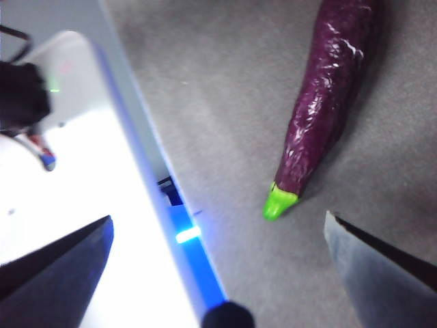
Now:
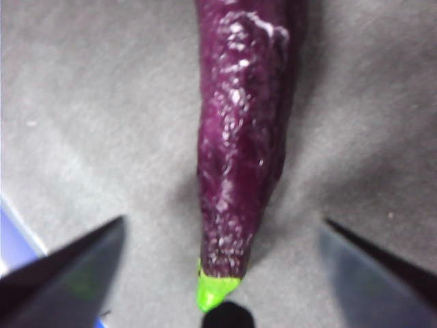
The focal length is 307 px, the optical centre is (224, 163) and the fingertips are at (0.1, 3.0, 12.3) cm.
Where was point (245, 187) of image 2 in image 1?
[317, 136]
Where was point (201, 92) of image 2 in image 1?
[305, 78]
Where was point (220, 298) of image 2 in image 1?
[280, 210]
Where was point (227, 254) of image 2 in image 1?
[294, 177]
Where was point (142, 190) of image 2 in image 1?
[243, 137]
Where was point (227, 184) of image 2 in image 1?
[307, 132]
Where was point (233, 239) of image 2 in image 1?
[300, 169]
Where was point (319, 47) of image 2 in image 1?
[380, 68]
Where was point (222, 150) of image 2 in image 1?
[310, 112]
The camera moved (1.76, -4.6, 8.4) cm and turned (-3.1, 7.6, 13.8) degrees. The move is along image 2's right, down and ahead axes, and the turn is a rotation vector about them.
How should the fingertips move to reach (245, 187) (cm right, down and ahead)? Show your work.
Same point in image 1: (317, 136)
Lens distortion: small
Without the rotation = (317, 136) rotated by (3.1, -7.6, -13.8) degrees = (264, 104)
Parallax in y = 104 - 187 = -83 px
Pixels from centre = 104 - 163 = -59 px
Depth = (focal length · move down - pixels from centre · move ahead) / parallax = (307 · (-4.6) - (-59) · 8.4) / (-83) = (-1412.2 - (-495.6)) / (-83) = -916.6 / (-83) = 11.0 cm
Right of the camera = (x - centre x) · depth / focal length = (245 - 224) · 11.0 / 307 = 0.8 cm
Down from the camera = (y - centre y) · depth / focal length = (187 - 163) · 11.0 / 307 = 0.9 cm
From the fingertips = (right, down, depth) - fingertips = (0.8, 0.9, 11.0) - (0.1, 3.0, 12.3) = (0.7, -2.1, -1.3) cm
Between the fingers? no
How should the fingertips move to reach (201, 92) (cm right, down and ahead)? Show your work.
Same point in image 1: (305, 78)
Lens distortion: small
Without the rotation = (305, 78) rotated by (3.1, -7.6, -13.8) degrees = (240, 50)
Parallax in y = 50 - 92 = -42 px
Pixels from centre = 50 - 163 = -113 px
Depth = (focal length · move down - pixels from centre · move ahead) / parallax = (307 · (-4.6) - (-113) · 8.4) / (-42) = (-1412.2 - (-949.2)) / (-42) = -463 / (-42) = 11.0 cm
Right of the camera = (x - centre x) · depth / focal length = (201 - 224) · 11.0 / 307 = -0.8 cm
Down from the camera = (y - centre y) · depth / focal length = (92 - 163) · 11.0 / 307 = -2.5 cm
From the fingertips = (right, down, depth) - fingertips = (-0.8, -2.5, 11.0) - (0.1, 3.0, 12.3) = (-0.9, -5.5, -1.3) cm
Between the fingers? no
